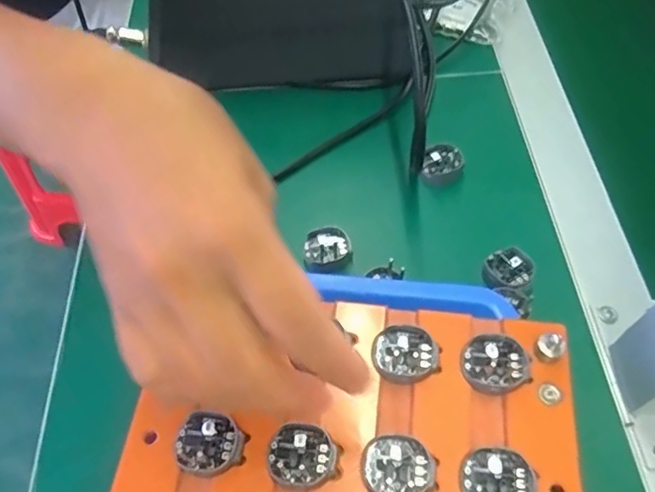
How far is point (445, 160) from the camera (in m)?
0.37
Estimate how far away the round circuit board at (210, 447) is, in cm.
24.2
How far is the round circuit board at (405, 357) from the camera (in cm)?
26.0
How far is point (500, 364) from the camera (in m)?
0.26
